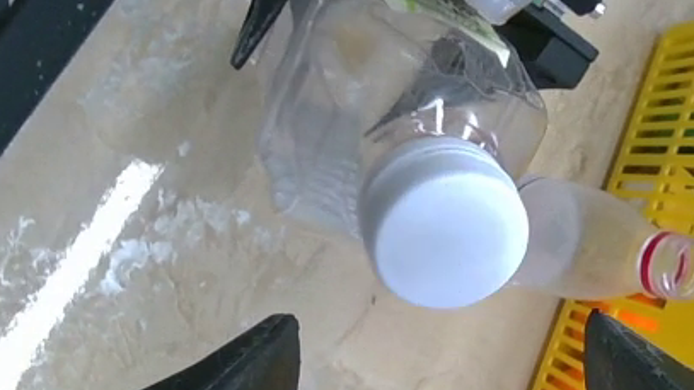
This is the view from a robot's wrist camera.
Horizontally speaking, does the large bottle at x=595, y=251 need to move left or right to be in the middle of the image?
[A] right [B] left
B
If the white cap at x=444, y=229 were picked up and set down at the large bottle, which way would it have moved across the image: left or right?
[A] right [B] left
A
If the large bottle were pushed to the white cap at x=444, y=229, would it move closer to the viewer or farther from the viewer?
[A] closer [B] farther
A
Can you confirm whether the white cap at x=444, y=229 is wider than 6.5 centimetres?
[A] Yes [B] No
B
